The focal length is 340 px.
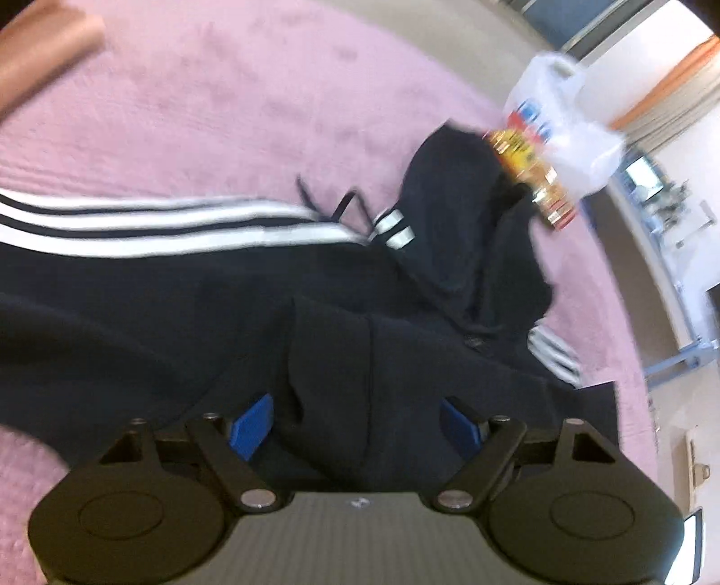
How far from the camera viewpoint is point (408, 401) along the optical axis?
194mm

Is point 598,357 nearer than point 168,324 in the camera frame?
No

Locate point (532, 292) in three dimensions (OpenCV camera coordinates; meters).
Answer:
(0.189, -0.027, 0.330)

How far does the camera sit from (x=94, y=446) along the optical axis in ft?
0.39

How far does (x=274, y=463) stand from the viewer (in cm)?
15.8

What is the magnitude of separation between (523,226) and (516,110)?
629 mm

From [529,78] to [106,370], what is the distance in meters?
1.06

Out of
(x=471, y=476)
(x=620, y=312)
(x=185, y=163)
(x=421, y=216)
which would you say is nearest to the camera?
(x=471, y=476)

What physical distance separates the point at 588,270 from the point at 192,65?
0.82 meters

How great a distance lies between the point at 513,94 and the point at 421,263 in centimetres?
88.5

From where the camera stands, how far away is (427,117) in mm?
503

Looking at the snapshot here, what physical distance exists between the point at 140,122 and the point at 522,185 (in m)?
0.46

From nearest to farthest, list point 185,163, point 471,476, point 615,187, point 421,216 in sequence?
1. point 471,476
2. point 185,163
3. point 421,216
4. point 615,187

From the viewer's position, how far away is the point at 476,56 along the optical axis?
4.108 ft

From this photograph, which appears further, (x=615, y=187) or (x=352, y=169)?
(x=615, y=187)

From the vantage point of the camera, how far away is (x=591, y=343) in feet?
1.51

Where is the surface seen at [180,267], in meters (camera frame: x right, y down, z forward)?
(-0.105, -0.030, 0.179)

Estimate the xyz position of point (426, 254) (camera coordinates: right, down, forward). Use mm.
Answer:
(56, -51, 271)

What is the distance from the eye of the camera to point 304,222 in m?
0.23

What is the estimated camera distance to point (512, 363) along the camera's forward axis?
29.6 centimetres

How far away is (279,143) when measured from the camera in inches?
11.17

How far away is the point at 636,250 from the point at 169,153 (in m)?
2.31

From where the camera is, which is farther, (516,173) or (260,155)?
(516,173)
